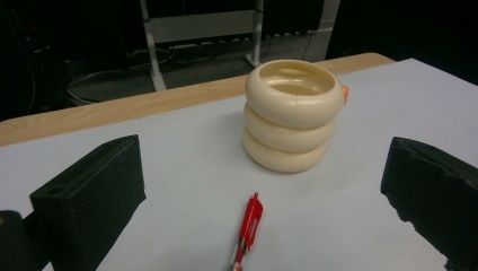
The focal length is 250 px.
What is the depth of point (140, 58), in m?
1.940
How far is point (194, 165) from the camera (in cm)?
29.1
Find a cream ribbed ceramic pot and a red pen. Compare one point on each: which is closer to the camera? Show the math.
Cream ribbed ceramic pot: pixel (301, 86), depth ≈ 29.6 cm
Red pen: pixel (253, 215), depth ≈ 23.4 cm
Depths: 23.4 < 29.6
Answer: red pen
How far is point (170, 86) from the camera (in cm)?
160.7
